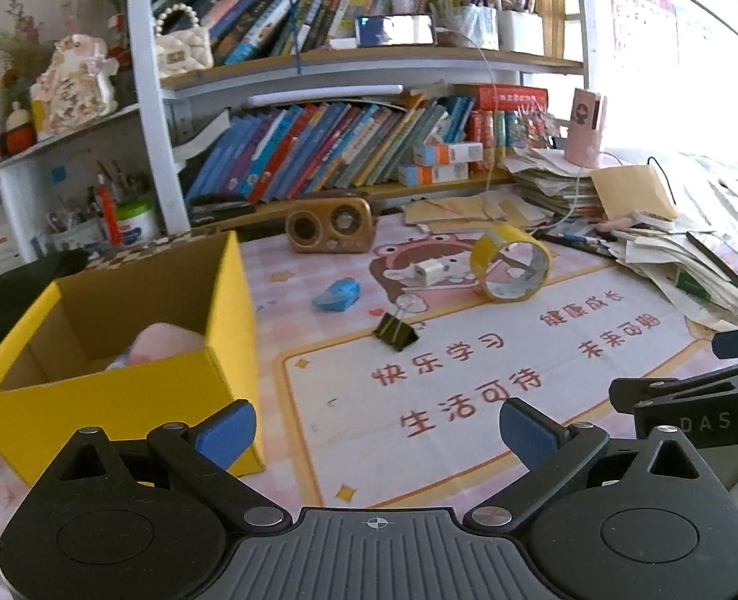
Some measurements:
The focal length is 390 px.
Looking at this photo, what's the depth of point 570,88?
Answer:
Approx. 83.4 centimeters.
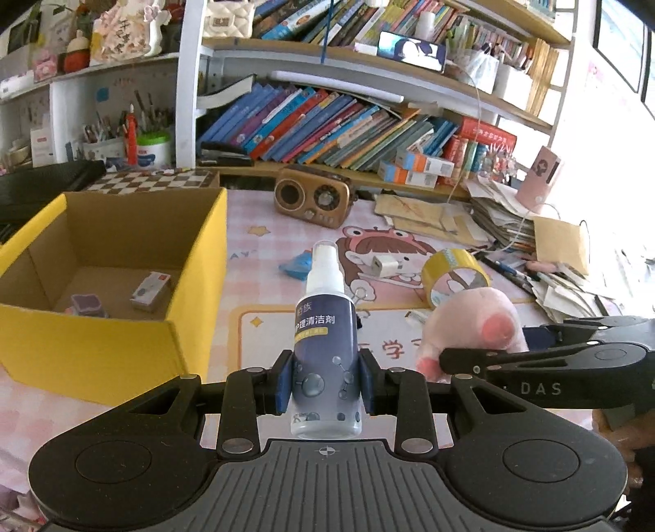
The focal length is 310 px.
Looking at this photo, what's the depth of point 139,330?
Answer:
Approx. 15.3 centimeters.
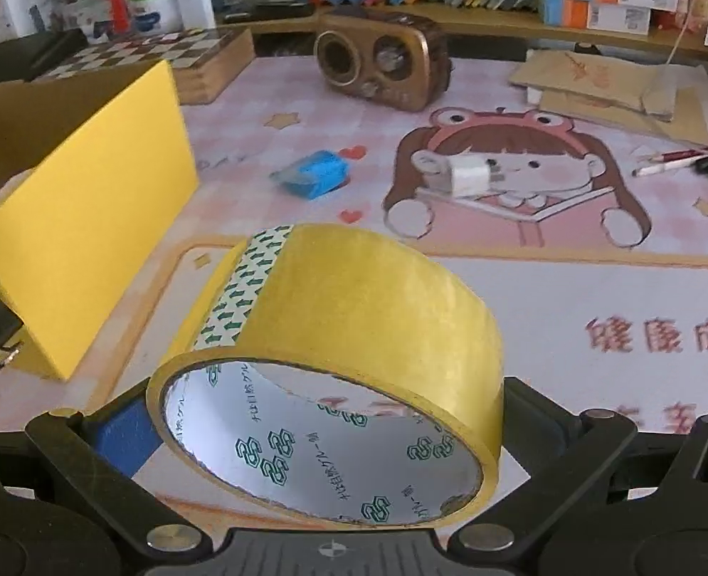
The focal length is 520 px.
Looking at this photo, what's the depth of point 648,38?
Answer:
Approx. 54.8 centimeters.
